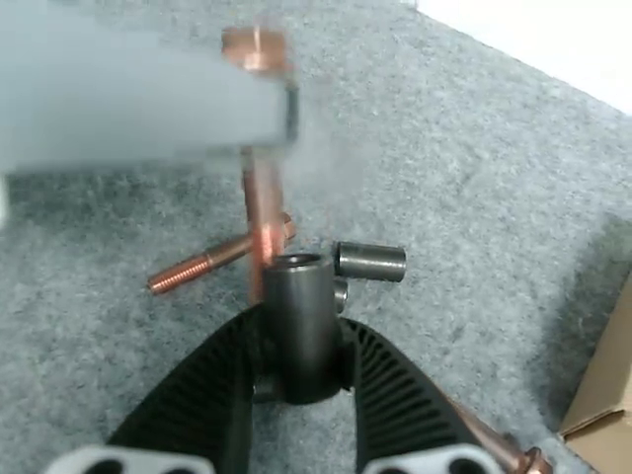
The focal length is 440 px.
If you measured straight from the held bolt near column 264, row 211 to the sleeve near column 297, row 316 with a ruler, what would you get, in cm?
3

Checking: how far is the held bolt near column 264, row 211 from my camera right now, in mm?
114

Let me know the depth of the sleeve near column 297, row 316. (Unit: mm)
108

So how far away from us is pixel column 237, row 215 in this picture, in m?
0.24

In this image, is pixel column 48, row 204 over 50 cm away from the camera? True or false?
false

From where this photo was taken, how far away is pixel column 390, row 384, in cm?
10

